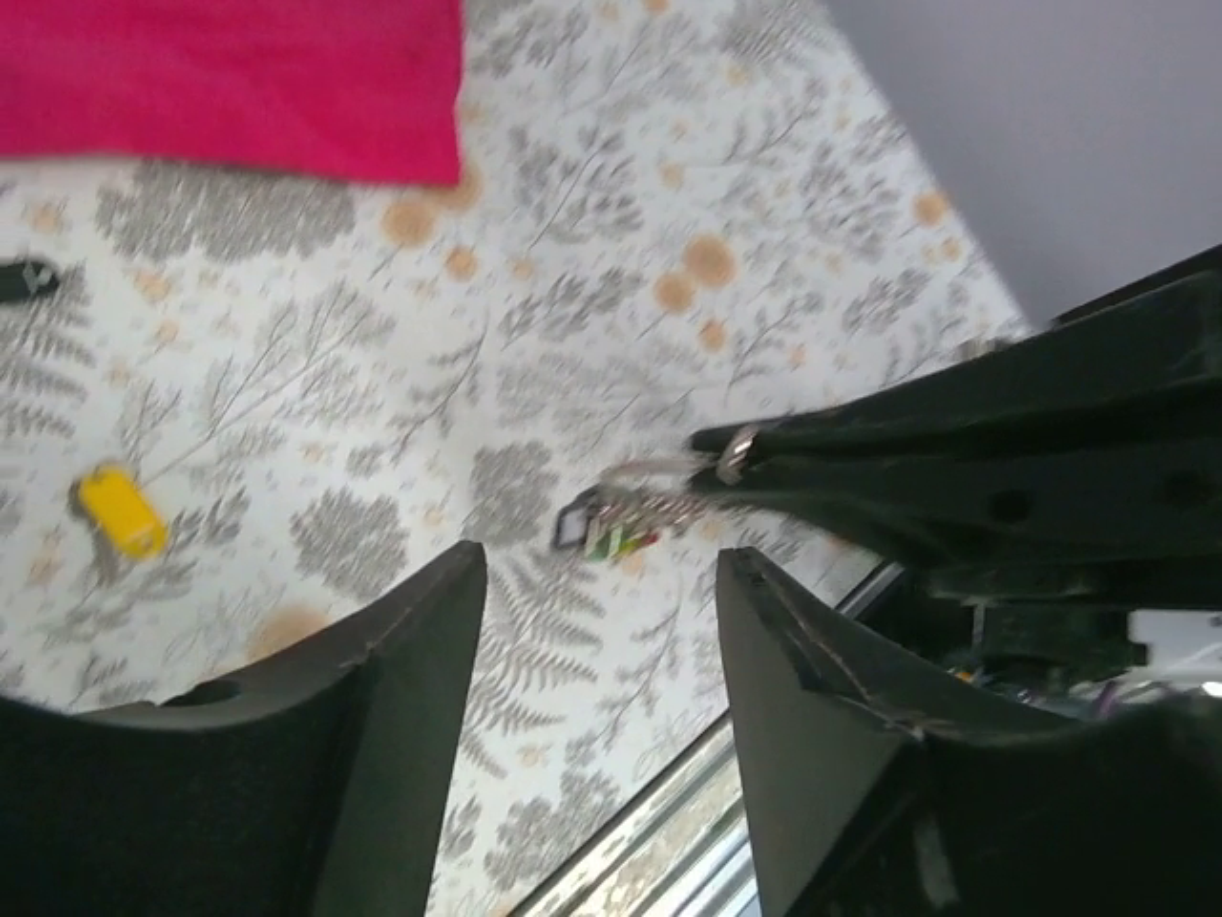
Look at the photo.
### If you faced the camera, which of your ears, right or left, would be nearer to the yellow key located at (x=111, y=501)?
Right.

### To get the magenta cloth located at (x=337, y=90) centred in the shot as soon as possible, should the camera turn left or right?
Left.

